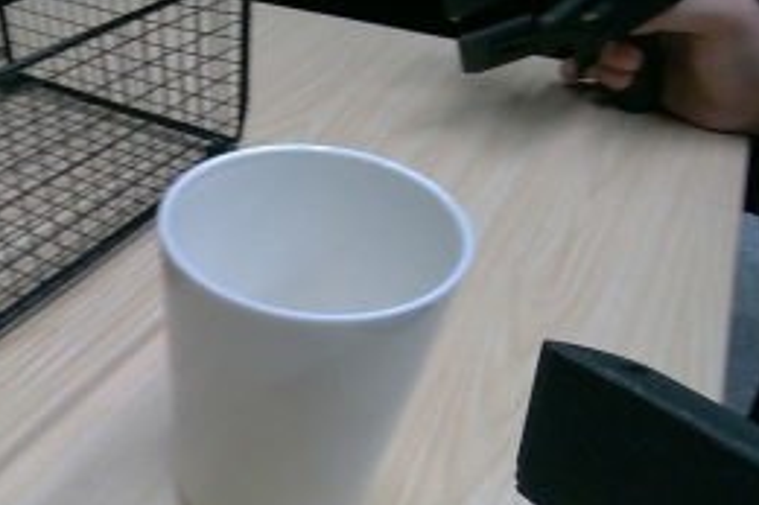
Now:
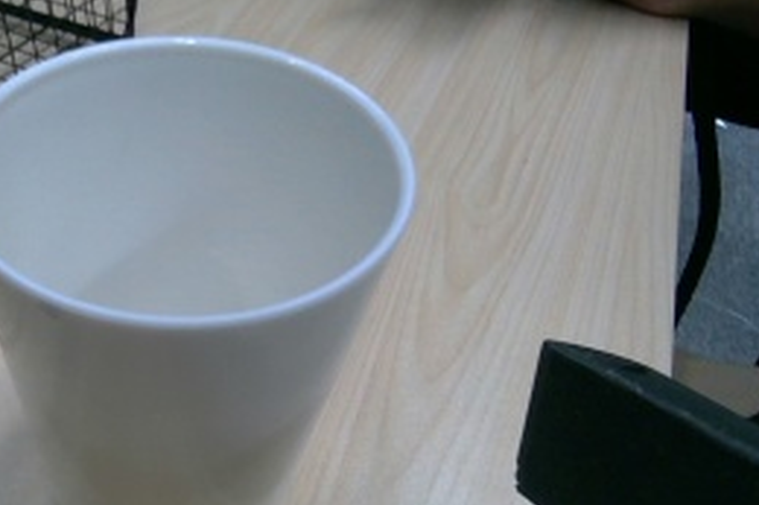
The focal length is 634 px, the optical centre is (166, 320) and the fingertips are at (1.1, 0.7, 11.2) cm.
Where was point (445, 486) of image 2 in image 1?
out of view
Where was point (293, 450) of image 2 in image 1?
[373, 461]
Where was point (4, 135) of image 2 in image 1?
[183, 207]
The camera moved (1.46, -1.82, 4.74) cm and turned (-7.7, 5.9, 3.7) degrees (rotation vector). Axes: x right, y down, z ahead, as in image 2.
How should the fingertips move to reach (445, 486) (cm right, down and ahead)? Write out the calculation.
In image 1: out of view, so can't triangulate
Depth by eye ≈ 17.1 cm
Right of the camera = (x − centre x) × depth ÷ focal length = (445 − 166) × 17.1 ÷ 634 = 7.5 cm
Down from the camera = (y − centre y) × depth ÷ focal length = (486 − 320) × 17.1 ÷ 634 = 4.5 cm
From the fingertips = (right, down, depth) − fingertips = (7.5, 4.5, 17.1) − (1.1, 0.7, 11.2) = (6.4, 3.8, 5.9) cm
Between the fingers? no
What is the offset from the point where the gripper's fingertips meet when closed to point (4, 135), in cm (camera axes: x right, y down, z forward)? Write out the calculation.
In image 1: (183, 207)
Lens distortion: small
Corrected for the turn = (183, 207) rotated by (7.7, -5.9, -3.7) degrees = (107, 117)
Disparity in x = 107 − 4 = 103 px
Pixels from centre = 107 − 166 = -59 px
Depth = (focal length × move right − pixels from centre × move ahead) ÷ disparity = (634 × 1.46 − (-59) × 4.74) ÷ 103 = (925.64 − (-279.66)) ÷ 103 = 1205.3 ÷ 103 = 11.7 cm
Right of the camera = (x − centre x) × depth ÷ focal length = (4 − 166) × 11.7 ÷ 634 = -3.0 cm
Down from the camera = (y − centre y) × depth ÷ focal length = (135 − 320) × 11.7 ÷ 634 = -3.4 cm
From the fingertips = (right, down, depth) − fingertips = (-3.0, -3.4, 11.7) − (1.1, 0.7, 11.2) = (-4.1, -4.1, 0.5) cm
Between the fingers? no
